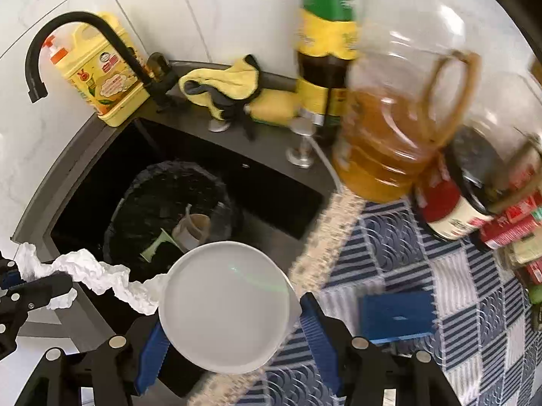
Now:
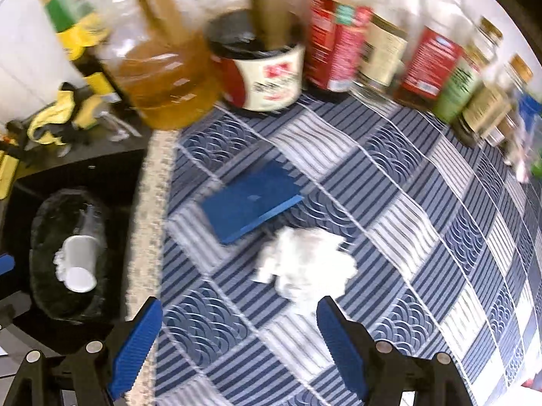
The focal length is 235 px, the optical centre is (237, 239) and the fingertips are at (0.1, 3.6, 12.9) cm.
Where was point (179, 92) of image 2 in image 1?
[388, 174]
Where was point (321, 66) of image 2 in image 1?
[495, 226]
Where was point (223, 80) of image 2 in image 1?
[430, 189]
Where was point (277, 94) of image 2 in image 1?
[459, 232]
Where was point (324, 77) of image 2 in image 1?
[490, 235]
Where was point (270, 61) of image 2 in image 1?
[479, 215]
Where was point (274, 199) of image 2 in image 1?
[412, 328]
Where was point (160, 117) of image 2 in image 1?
[357, 179]
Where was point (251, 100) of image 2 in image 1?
[440, 224]
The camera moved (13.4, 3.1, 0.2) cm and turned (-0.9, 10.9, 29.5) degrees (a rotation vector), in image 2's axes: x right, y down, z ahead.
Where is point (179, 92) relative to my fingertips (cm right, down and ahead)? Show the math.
Same point in image 1: (388, 174)
Lens distortion: too large to triangulate
Depth by eye: about 21.1 cm
Right of the camera: about -6.3 cm
Down from the camera: about -15.9 cm
From the fingertips = (right, down, depth) - fingertips = (-6.3, -15.9, 21.1) - (0.1, 3.6, 12.9) = (-6.4, -19.5, 8.2) cm
Would the fingertips close on that exact spot? no
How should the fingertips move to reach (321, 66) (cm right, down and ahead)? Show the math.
Same point in image 1: (495, 226)
Lens distortion: too large to triangulate
Depth by eye: about 19.3 cm
Right of the camera: about 9.1 cm
Down from the camera: about -19.0 cm
From the fingertips = (right, down, depth) - fingertips = (9.1, -19.0, 19.3) - (0.1, 3.6, 12.9) = (9.0, -22.6, 6.4) cm
Would the fingertips close on that exact spot? no
